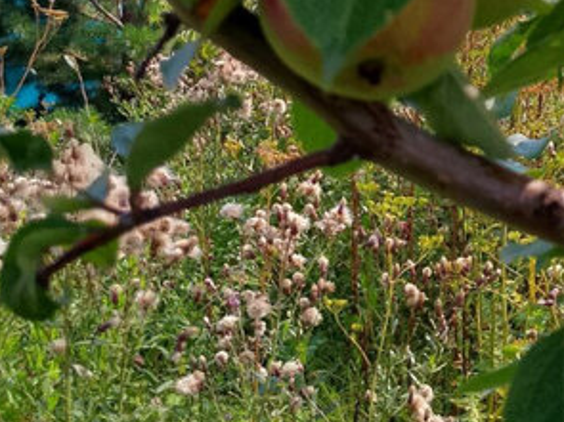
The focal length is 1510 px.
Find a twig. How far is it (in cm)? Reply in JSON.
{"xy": [194, 205], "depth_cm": 51.2}
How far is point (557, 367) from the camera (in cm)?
57.4
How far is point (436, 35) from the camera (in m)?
0.48
